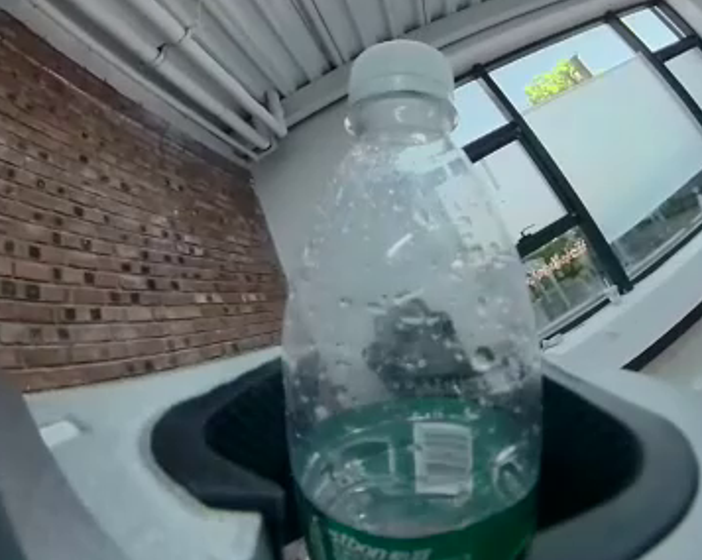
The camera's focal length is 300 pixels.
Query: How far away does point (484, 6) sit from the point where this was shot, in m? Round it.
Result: 1.50
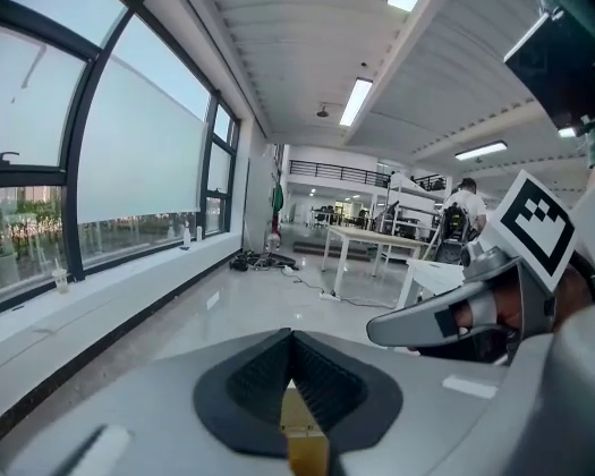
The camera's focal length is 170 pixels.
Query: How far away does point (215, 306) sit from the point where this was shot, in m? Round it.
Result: 1.38
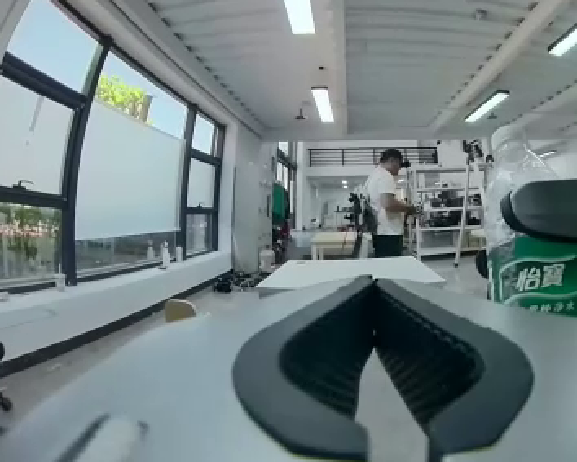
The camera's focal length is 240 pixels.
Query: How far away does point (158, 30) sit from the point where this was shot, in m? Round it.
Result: 1.94
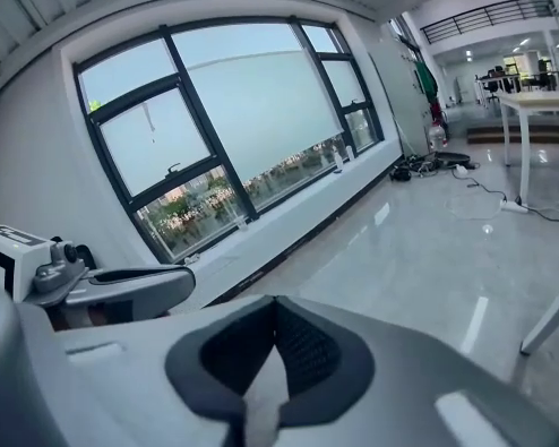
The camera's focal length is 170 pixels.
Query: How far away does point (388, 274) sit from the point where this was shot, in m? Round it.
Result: 0.94
